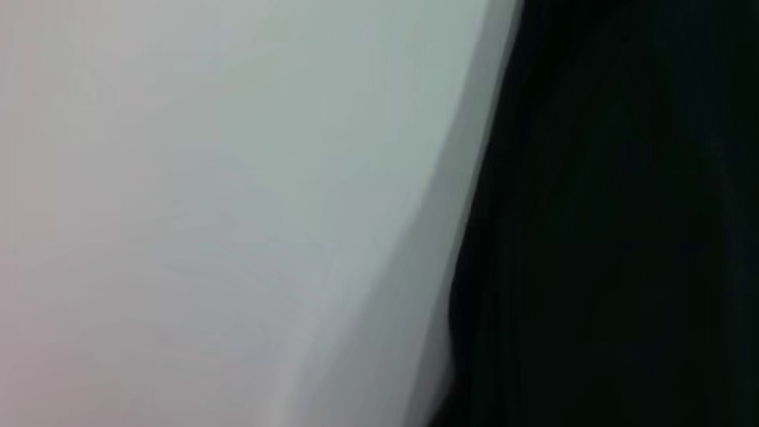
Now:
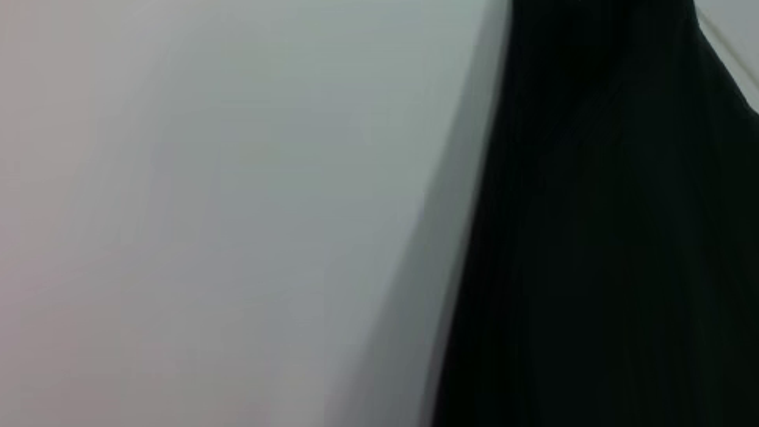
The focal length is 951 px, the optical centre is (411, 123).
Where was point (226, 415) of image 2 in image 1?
[213, 361]
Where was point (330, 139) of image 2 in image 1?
[327, 80]
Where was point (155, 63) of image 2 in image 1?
[133, 14]
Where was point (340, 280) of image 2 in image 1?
[337, 223]
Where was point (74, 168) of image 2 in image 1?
[48, 127]
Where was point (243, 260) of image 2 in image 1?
[231, 208]
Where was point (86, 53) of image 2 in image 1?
[58, 9]
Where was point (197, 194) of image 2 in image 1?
[181, 145]
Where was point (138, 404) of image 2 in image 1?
[120, 355]
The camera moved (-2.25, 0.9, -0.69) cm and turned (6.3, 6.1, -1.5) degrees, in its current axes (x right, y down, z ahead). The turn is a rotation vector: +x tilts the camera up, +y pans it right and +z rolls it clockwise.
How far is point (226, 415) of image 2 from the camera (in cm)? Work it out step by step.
In image 1: (213, 361)
Lens distortion: small
With the camera's turn undone = (213, 361) rotated by (-6.3, -6.1, 1.5) degrees = (87, 478)
Disparity in x = 87 − 226 = -139 px
Pixels from centre = 87 − 411 = -324 px
Depth = (focal length × move right − pixels from centre × move ahead) / disparity = (951 × (-2.25) − (-324) × (-0.69)) / (-139) = (-2139.75 − 223.56) / (-139) = -2363.31 / (-139) = 17.0 cm
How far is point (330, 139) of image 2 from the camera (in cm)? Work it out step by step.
In image 1: (327, 80)
Lens distortion: small
With the camera's turn undone = (327, 80) rotated by (-6.3, -6.1, 1.5) degrees = (223, 181)
Disparity in x = 223 − 330 = -107 px
Pixels from centre = 223 − 411 = -188 px
Depth = (focal length × move right − pixels from centre × move ahead) / disparity = (951 × (-2.25) − (-188) × (-0.69)) / (-107) = (-2139.75 − 129.72) / (-107) = -2269.47 / (-107) = 21.2 cm
